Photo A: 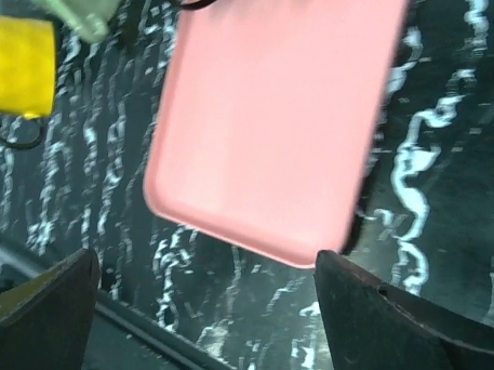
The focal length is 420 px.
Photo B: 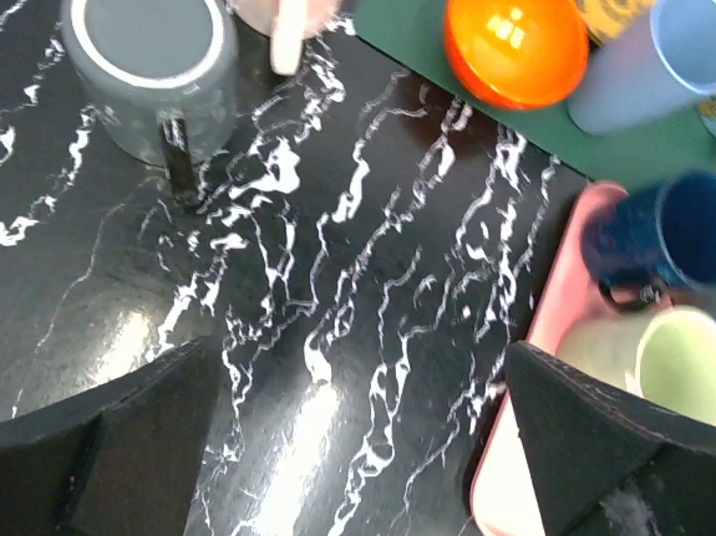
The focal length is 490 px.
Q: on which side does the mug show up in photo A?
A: Left
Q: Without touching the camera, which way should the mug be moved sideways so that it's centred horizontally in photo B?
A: Left
